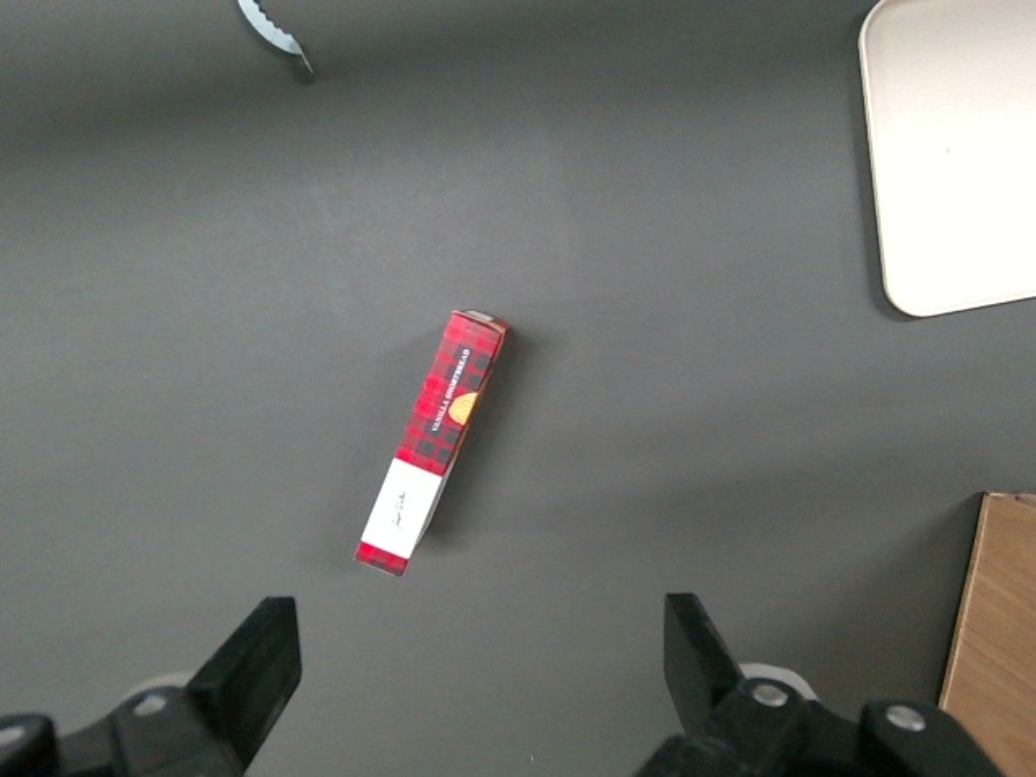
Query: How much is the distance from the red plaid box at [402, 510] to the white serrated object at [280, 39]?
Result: 40.1cm
